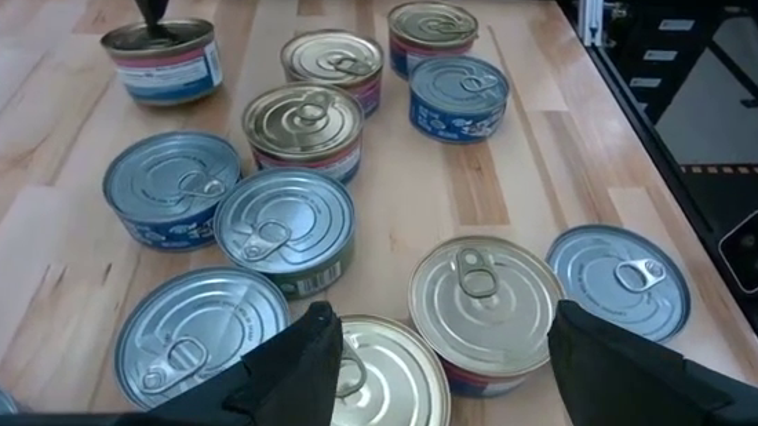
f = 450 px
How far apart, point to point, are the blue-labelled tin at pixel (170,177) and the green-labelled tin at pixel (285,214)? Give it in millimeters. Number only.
85

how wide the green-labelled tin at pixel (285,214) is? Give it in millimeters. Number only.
87

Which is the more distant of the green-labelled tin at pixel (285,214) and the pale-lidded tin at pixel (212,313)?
green-labelled tin

